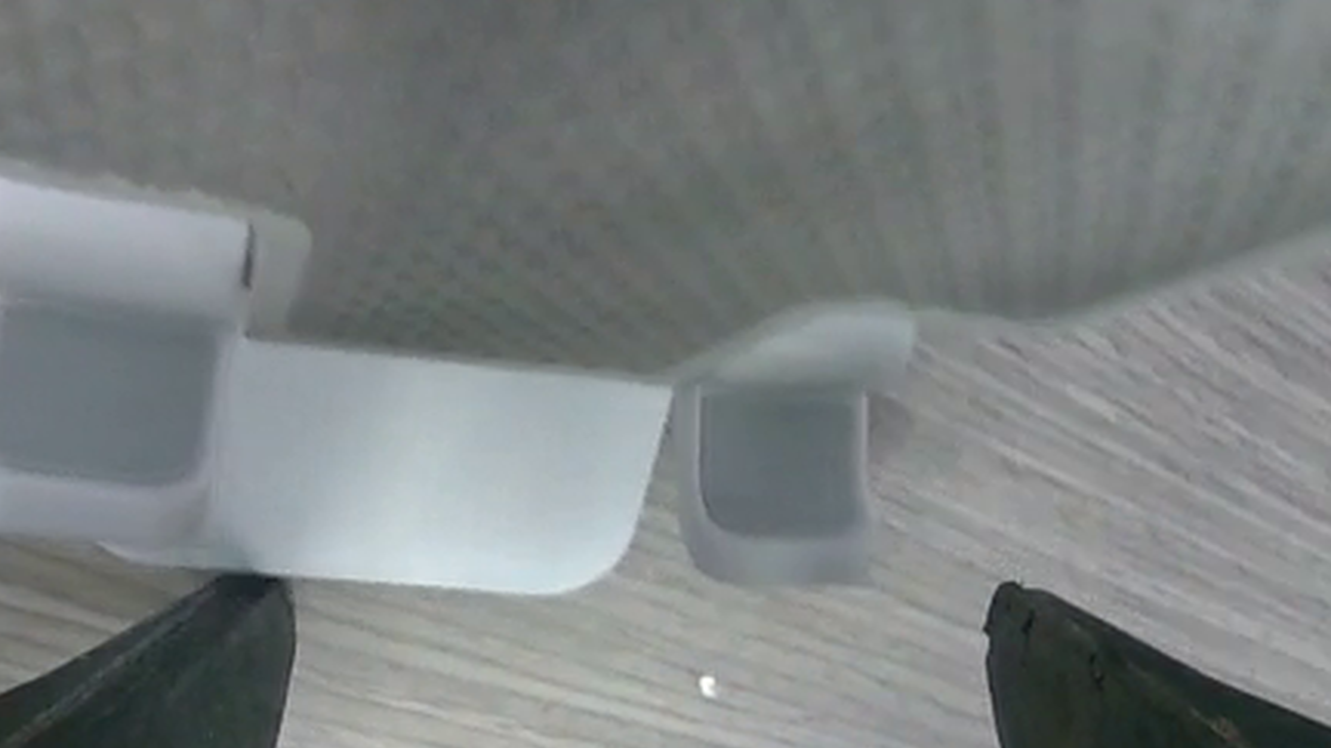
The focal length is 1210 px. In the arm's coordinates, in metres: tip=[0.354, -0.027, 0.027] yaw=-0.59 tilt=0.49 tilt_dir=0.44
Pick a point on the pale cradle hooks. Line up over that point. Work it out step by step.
Pale cradle hooks: at (100, 392)
Where the gripper would land: (623, 577)
Offset right in the image ≈ -0.048 m
Offset up in the image ≈ 0.051 m
Image right, in the arm's axes = (cos(yaw), sin(yaw)) = (cos(-0.59), sin(-0.59)) = (0.831, -0.556)
Image up, in the arm's axes = (-sin(yaw), cos(yaw)) = (0.556, 0.831)
Move = offset right * image right + offset up * image up = -0.048 * (0.831, -0.556) + 0.051 * (0.556, 0.831) = (-0.012, 0.069) m
New position = tip + move = (0.354, -0.027) + (-0.012, 0.069) = (0.342, 0.042) m
Distance to move = sqrt((-0.012)^2 + 0.069^2) = 0.070 m
Already lined up (within 0.02 m)? 0.070 >= 0.02, so no
